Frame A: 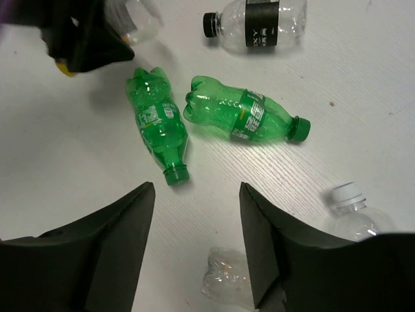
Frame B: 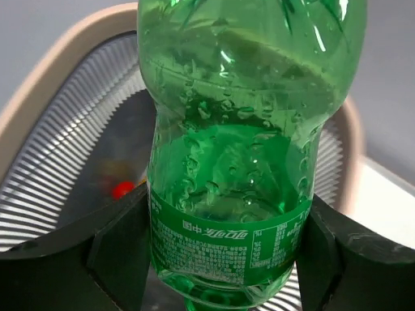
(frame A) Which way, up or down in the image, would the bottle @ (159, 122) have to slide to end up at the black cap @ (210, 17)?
up
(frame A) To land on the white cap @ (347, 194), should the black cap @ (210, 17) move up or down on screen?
down
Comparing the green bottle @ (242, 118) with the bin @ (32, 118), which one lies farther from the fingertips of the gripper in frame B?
bin
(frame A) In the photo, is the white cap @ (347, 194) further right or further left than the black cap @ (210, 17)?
right
